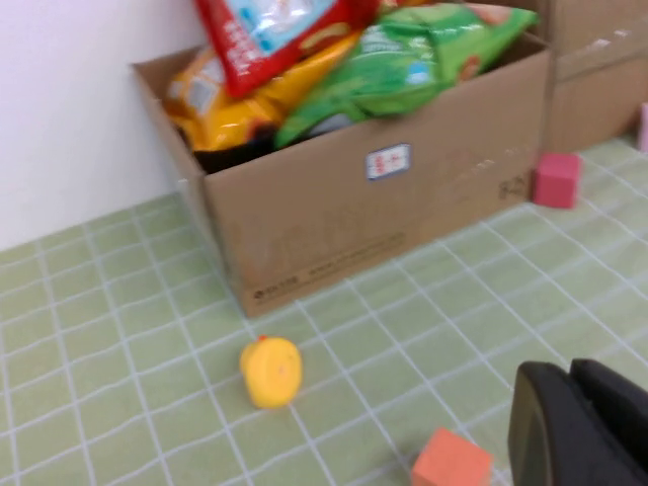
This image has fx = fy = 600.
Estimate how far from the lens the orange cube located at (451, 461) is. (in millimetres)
373
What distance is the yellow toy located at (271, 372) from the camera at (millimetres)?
435
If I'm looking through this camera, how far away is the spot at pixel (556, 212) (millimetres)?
568
